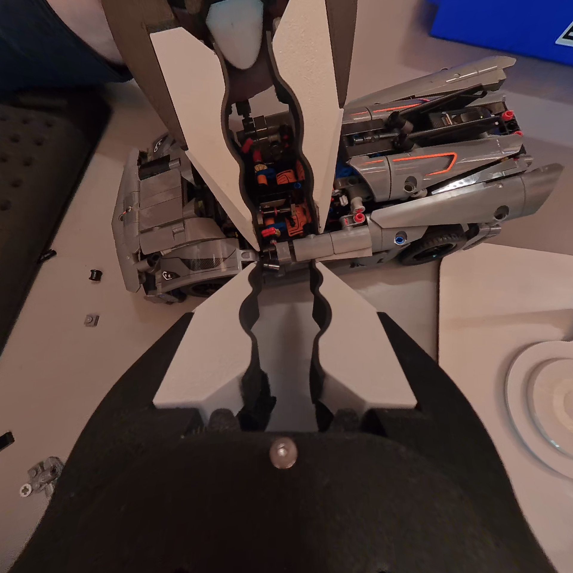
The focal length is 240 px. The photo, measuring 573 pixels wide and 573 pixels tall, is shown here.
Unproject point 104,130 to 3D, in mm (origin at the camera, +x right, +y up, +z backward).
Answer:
(-181, 156, -240)

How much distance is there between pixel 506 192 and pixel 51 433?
13.17 inches

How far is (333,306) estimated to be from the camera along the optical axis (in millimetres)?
97

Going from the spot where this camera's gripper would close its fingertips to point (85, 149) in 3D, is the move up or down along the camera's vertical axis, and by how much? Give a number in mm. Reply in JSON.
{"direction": "up", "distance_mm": 113}

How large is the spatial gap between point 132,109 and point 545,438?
1.433 ft

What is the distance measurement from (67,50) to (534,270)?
403mm

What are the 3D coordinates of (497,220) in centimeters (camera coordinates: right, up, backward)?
(12.9, 4.1, -14.7)

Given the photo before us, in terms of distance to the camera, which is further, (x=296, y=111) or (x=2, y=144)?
(x=2, y=144)

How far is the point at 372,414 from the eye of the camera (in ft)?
0.20

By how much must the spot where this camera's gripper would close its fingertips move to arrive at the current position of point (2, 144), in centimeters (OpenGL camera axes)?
(-24.9, 10.9, -5.8)

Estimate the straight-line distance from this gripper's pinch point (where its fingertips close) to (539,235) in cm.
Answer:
21.7

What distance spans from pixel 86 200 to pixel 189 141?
0.17m

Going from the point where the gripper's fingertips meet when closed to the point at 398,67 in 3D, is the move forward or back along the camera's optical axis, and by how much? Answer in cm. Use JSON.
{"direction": "forward", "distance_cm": 10.0}

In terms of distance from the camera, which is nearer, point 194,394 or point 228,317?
point 194,394

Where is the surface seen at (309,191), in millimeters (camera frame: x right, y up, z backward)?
(12, 53, -133)

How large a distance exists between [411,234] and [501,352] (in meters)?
0.11

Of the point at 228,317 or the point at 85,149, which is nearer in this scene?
the point at 228,317

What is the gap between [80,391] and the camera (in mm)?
176

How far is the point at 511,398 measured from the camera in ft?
0.53

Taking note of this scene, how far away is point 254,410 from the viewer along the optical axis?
16.9cm

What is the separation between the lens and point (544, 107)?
23.4 cm

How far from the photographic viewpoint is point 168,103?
0.351ft

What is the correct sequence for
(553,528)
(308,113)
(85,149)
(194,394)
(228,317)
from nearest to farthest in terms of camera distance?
(194,394) → (228,317) → (308,113) → (553,528) → (85,149)

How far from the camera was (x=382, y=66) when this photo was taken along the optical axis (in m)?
0.25

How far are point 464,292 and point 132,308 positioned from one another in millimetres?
261

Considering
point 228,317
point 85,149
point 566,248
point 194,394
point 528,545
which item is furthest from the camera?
point 85,149

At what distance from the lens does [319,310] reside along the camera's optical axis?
0.348 ft
